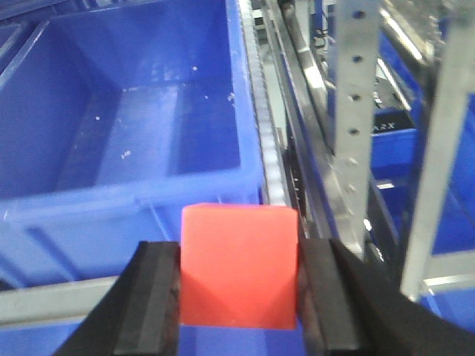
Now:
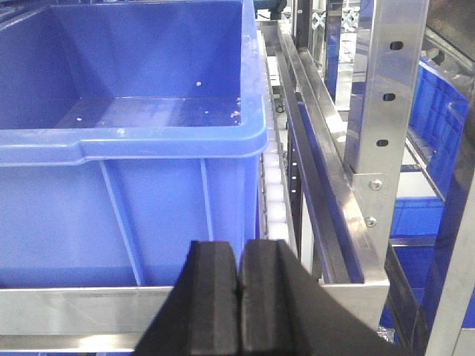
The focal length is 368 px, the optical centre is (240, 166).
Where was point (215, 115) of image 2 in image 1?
[215, 99]
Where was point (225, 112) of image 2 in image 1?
[223, 94]
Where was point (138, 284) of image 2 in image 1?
hidden
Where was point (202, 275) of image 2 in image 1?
on the gripper
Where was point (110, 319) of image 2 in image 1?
hidden
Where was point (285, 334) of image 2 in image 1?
on the gripper
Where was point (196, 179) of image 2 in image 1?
hidden
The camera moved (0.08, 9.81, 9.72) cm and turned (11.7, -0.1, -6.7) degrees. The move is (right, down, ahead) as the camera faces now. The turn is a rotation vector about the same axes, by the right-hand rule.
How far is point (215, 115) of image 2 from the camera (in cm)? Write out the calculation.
In image 1: (215, 99)
Lens distortion: small
Corrected for the turn = (215, 99) rotated by (-11.7, 0.1, 6.7) degrees = (220, 172)
Disparity in y = 172 − 115 = 57 px
Pixels from centre = 172 − 166 = 6 px
Depth = (focal length × move down − pixels from centre × move ahead) / disparity = (368 × 9.81 − 6 × 9.72) / 57 = (3610.08 − 58.32) / 57 = 3551.76 / 57 = 62.3 cm
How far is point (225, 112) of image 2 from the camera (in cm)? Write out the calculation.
In image 1: (223, 94)
Lens distortion: small
Corrected for the turn = (223, 94) rotated by (-11.7, 0.1, 6.7) degrees = (228, 168)
Disparity in y = 168 − 112 = 56 px
Pixels from centre = 168 − 166 = 2 px
Depth = (focal length × move down − pixels from centre × move ahead) / disparity = (368 × 9.81 − 2 × 9.72) / 56 = (3610.08 − 19.44) / 56 = 3590.64 / 56 = 64.1 cm
